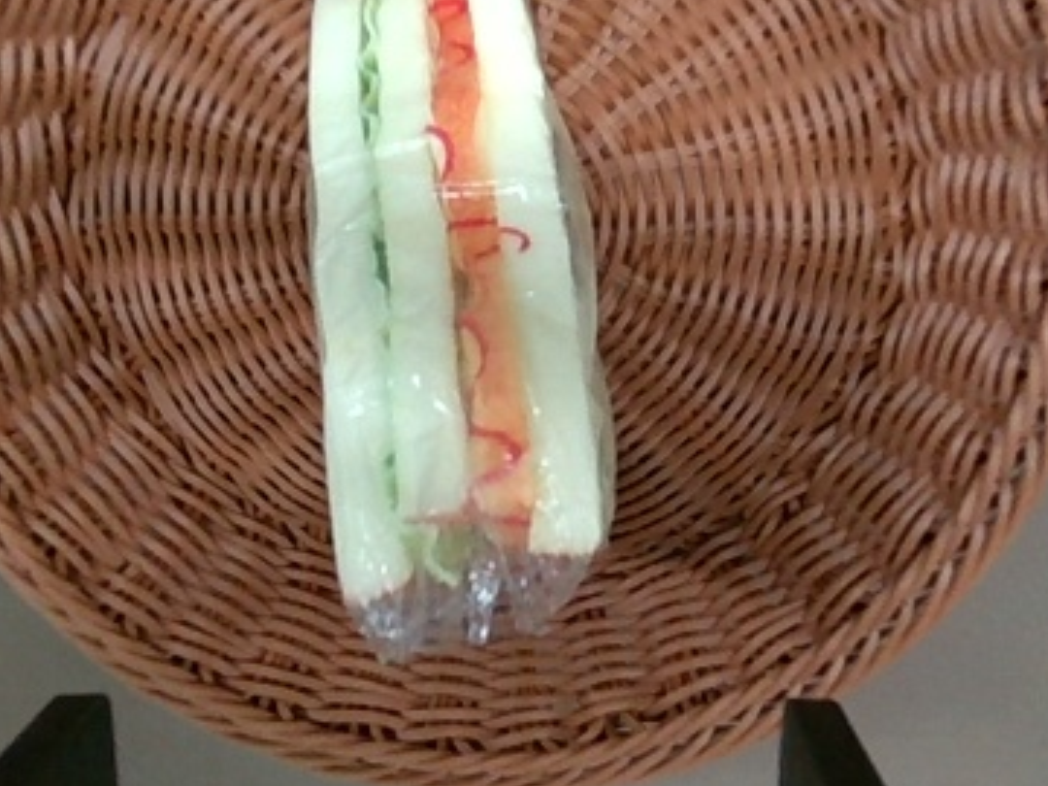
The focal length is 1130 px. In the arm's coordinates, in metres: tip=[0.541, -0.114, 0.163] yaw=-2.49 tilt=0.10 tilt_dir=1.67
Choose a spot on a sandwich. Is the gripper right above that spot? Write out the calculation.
Sandwich: at (458, 266)
Where the gripper would land: (481, 598)
Offset right in the picture ≈ -0.007 m
Offset up in the picture ≈ 0.054 m
Picture right, in the arm's axes = (cos(yaw), sin(yaw)) = (cos(-2.49), sin(-2.49)) = (-0.795, -0.606)
Picture up, in the arm's axes = (-sin(yaw), cos(yaw)) = (0.606, -0.795)
Move = offset right × picture right + offset up × picture up = -0.007 × (-0.795, -0.606) + 0.054 × (0.606, -0.795) = (0.038, -0.039) m
Target = tip + move = (0.541, -0.114) + (0.038, -0.039) = (0.579, -0.153) m
Distance to move = √(0.038² + (-0.039)²) = 0.054 m
Lined up (within 0.02 m)? 0.054 ≥ 0.02, so no
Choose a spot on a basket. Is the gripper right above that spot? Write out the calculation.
Basket: at (854, 164)
Where the gripper would land: (481, 598)
Offset right in the picture ≈ 0.085 m
Offset up in the picture ≈ 0.065 m
Picture right, in the arm's axes = (cos(yaw), sin(yaw)) = (cos(-2.49), sin(-2.49)) = (-0.795, -0.606)
Picture up, in the arm's axes = (-sin(yaw), cos(yaw)) = (0.606, -0.795)
Move = offset right × picture right + offset up × picture up = 0.085 × (-0.795, -0.606) + 0.065 × (0.606, -0.795) = (-0.028, -0.103) m
Target = tip + move = (0.541, -0.114) + (-0.028, -0.103) = (0.513, -0.217) m
Distance to move = √((-0.028)² + (-0.103)²) = 0.107 m
Lined up (within 0.02 m)? 0.107 ≥ 0.02, so no
